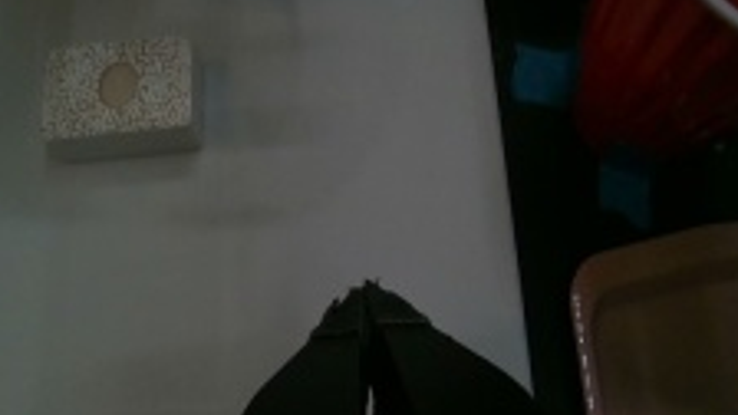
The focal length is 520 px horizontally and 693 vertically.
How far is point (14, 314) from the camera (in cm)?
23.0
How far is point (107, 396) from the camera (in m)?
0.222
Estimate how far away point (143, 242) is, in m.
0.237
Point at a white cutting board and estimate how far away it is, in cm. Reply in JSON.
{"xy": [107, 331], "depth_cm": 22.8}
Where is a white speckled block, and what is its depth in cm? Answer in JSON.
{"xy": [140, 97], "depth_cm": 23.3}
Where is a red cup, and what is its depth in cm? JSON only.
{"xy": [670, 47], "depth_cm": 17.1}
